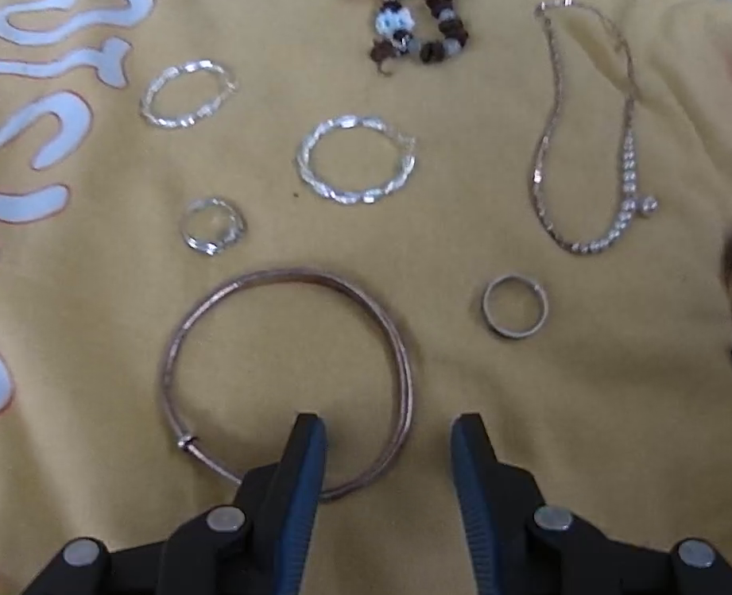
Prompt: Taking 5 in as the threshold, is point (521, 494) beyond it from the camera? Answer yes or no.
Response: No.

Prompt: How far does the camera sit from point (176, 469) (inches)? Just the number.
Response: 4

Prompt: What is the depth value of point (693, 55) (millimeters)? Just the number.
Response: 224

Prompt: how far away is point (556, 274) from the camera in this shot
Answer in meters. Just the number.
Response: 0.15

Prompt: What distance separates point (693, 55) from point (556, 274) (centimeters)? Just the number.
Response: 21

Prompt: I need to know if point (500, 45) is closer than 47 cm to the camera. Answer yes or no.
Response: Yes.

